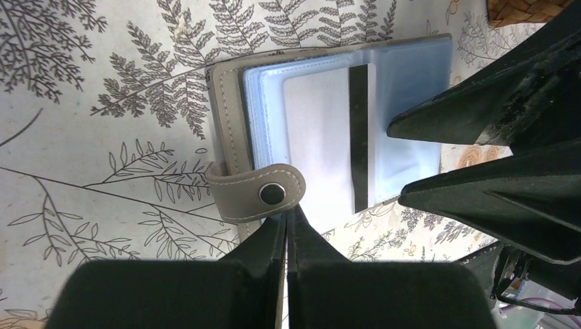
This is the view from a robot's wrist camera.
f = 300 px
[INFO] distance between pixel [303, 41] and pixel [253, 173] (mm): 68
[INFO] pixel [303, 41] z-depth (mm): 137
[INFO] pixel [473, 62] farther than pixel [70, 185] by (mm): 117
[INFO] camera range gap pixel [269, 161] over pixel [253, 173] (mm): 21
